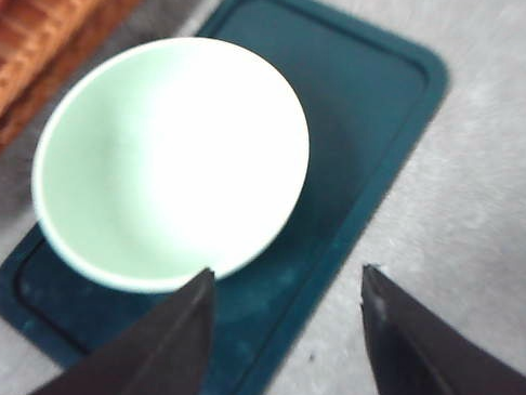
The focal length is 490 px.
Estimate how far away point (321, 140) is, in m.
0.295
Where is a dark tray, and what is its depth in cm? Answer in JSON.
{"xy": [369, 88], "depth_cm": 30.6}
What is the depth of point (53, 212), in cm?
23.3
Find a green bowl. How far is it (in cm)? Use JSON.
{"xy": [172, 156], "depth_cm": 28.7}
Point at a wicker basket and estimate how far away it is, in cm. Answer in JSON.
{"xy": [50, 28], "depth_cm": 27.0}
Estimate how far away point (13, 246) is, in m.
0.291
